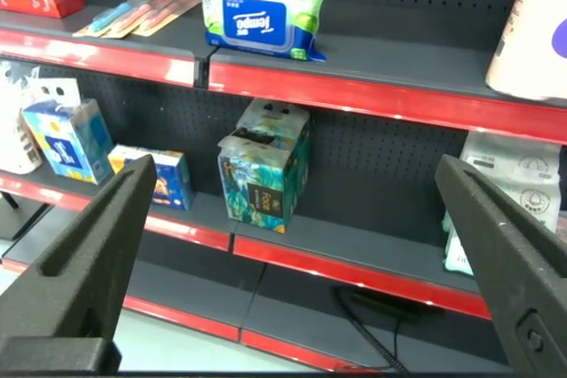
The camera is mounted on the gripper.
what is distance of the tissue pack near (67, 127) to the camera Estimated at 74.0 cm.
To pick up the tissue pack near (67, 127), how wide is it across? Probably around 14.2 cm.
